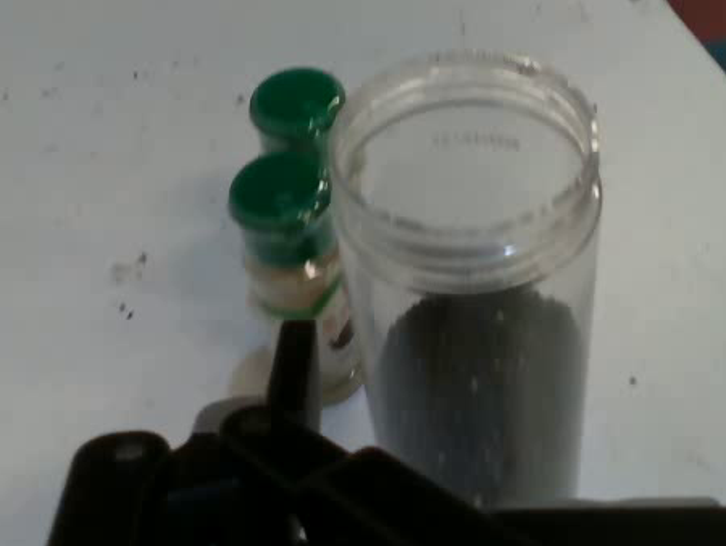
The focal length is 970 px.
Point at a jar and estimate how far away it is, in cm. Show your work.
Location: (465, 154)
Endpoints: (347, 287), (594, 274)
Size in pixels = √((594 - 347)² + (287 - 274)²) = 247 px
Real size ≈ 5.8 cm
Distance = focal length × real size / size in pixels = 970 × 5.8 / 247 = 22.8 cm
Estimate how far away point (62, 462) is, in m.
0.38
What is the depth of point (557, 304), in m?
0.22
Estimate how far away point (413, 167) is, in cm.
22.5
